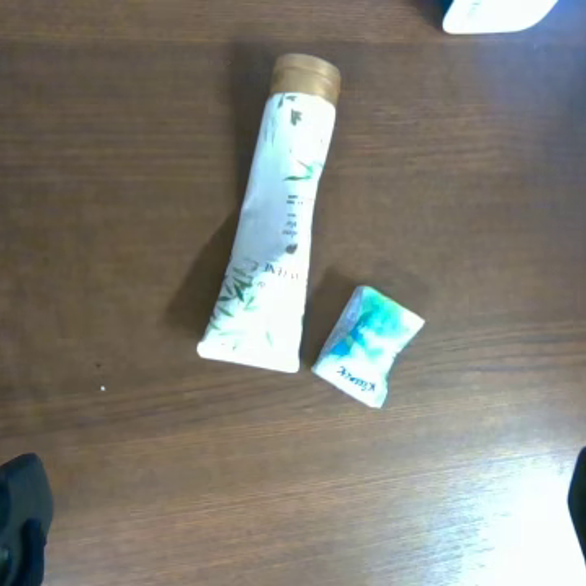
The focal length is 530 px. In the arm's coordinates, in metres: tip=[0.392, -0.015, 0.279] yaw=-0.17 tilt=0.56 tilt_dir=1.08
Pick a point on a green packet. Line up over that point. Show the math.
Green packet: at (375, 327)
Spot straight below the gripper: (233, 370)
Error right in the picture ≈ 0.094 m
Error up in the picture ≈ 0.031 m
Picture right, in the arm's axes = (cos(yaw), sin(yaw)) = (cos(-0.17), sin(-0.17)) = (0.986, -0.169)
Picture up, in the arm's axes = (-sin(yaw), cos(yaw)) = (0.169, 0.986)
Move = error right × picture right + error up × picture up = 0.094 × (0.986, -0.169) + 0.031 × (0.169, 0.986) = (0.098, 0.015) m
Goal = tip + move = (0.392, -0.015) + (0.098, 0.015) = (0.490, 0.000) m
Distance to move = √(0.098² + 0.015²) = 0.099 m
Lined up before the move (within 0.02 m)? 0.099 ≥ 0.02, so no
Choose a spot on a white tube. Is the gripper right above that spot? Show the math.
White tube: at (253, 336)
Spot straight below the gripper: (233, 370)
Error right in the picture ≈ 0.011 m
Error up in the picture ≈ 0.025 m
Picture right, in the arm's axes = (cos(yaw), sin(yaw)) = (cos(-0.17), sin(-0.17)) = (0.986, -0.169)
Picture up, in the arm's axes = (-sin(yaw), cos(yaw)) = (0.169, 0.986)
Move = error right × picture right + error up × picture up = 0.011 × (0.986, -0.169) + 0.025 × (0.169, 0.986) = (0.015, 0.023) m
Goal = tip + move = (0.392, -0.015) + (0.015, 0.023) = (0.407, 0.008) m
Distance to move = √(0.015² + 0.023²) = 0.027 m
Lined up (within 0.02 m)? 0.027 ≥ 0.02, so no
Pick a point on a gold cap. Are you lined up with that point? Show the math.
Gold cap: at (303, 74)
Spot straight below the gripper: (233, 370)
Error right in the picture ≈ 0.039 m
Error up in the picture ≈ 0.198 m
Picture right, in the arm's axes = (cos(yaw), sin(yaw)) = (cos(-0.17), sin(-0.17)) = (0.986, -0.169)
Picture up, in the arm's axes = (-sin(yaw), cos(yaw)) = (0.169, 0.986)
Move = error right × picture right + error up × picture up = 0.039 × (0.986, -0.169) + 0.198 × (0.169, 0.986) = (0.072, 0.189) m
Goal = tip + move = (0.392, -0.015) + (0.072, 0.189) = (0.464, 0.174) m
Distance to move = √(0.072² + 0.189²) = 0.202 m
Lined up (within 0.02 m)? 0.202 ≥ 0.02, so no
